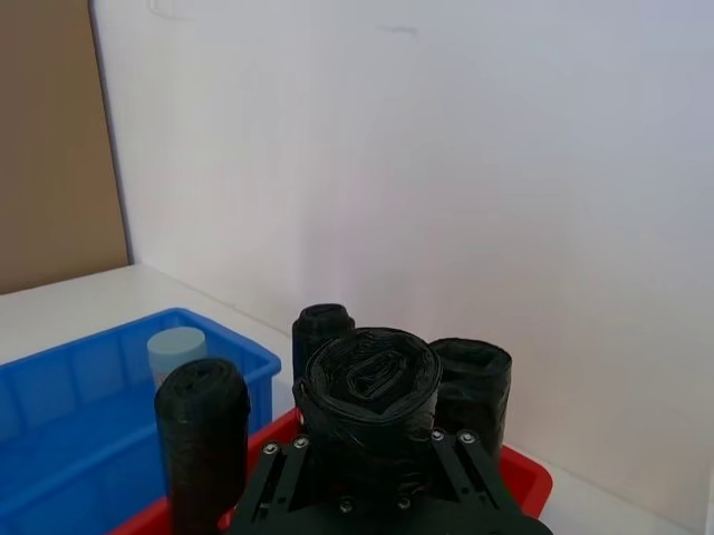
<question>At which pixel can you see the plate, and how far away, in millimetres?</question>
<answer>no plate visible</answer>
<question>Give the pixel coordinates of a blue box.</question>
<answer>(67, 390)</answer>
